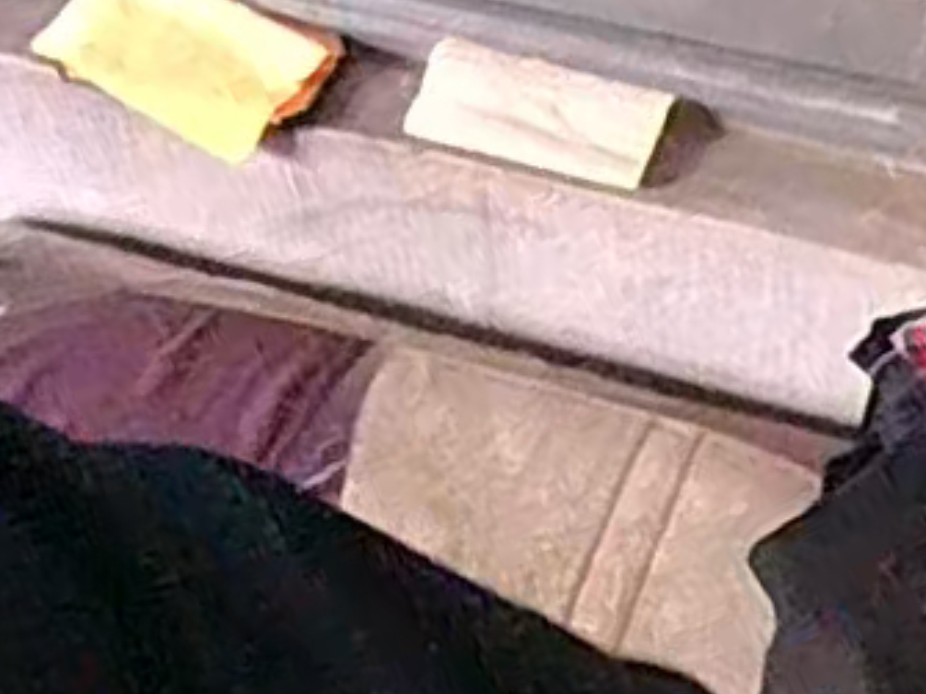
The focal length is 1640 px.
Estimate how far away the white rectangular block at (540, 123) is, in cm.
94.7
